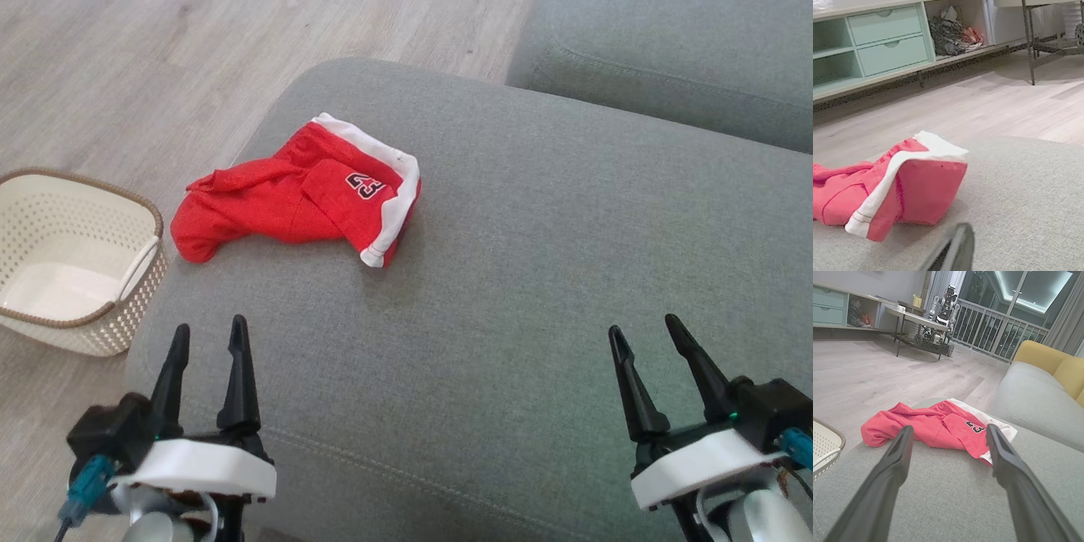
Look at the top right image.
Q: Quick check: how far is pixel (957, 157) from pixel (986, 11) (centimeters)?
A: They're about 255 centimeters apart.
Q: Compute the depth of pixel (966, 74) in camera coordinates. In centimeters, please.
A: 290 centimeters.
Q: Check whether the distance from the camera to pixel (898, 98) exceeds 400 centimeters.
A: Nope
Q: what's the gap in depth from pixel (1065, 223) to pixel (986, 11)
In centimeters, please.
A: Something like 245 centimeters.
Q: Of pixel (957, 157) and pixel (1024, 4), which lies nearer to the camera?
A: Should be pixel (957, 157).
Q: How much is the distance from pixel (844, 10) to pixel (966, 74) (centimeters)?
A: Roughly 96 centimeters.
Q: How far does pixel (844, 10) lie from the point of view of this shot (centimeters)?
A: I'd estimate 218 centimeters.
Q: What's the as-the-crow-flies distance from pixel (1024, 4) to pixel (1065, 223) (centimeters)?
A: Somewhere around 212 centimeters.
